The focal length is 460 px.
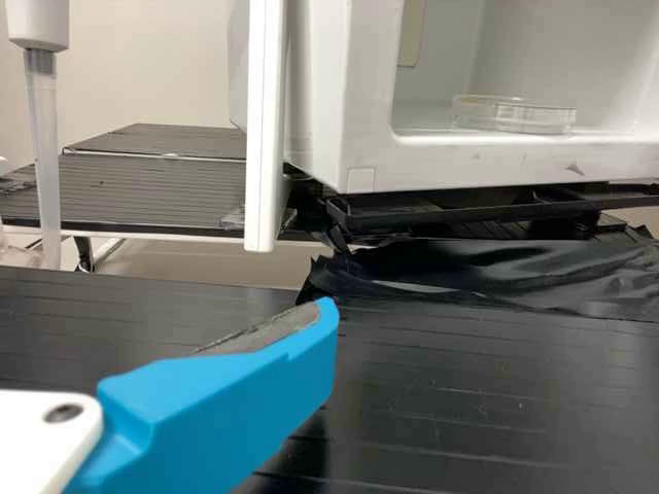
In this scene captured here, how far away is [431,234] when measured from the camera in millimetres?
362

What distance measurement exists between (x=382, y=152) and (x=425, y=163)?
0.034 metres

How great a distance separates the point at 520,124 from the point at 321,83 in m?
0.164

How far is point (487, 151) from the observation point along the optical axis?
323mm

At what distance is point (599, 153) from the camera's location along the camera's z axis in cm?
36.7

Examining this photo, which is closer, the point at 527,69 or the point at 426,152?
the point at 426,152

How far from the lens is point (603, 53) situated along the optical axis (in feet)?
1.413

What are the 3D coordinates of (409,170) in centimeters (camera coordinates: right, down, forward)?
(5.2, -5.0, 30.4)

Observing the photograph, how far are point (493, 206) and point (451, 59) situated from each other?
0.288 metres

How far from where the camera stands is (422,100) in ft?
1.908

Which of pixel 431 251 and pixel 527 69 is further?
pixel 527 69

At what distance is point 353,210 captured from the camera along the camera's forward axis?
0.316m

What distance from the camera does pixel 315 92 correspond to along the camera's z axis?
29.1 cm

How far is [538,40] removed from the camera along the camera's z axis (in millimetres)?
492

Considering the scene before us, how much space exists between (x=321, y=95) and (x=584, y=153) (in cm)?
21.6

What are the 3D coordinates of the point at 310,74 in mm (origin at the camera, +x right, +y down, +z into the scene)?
(-12, -108, 293)

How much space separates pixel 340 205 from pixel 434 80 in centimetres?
33.2

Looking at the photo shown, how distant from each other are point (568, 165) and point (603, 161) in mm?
39

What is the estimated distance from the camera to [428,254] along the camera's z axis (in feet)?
1.145

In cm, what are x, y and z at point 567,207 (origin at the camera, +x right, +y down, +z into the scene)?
(19.1, -3.1, 37.5)

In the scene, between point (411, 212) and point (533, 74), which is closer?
point (411, 212)
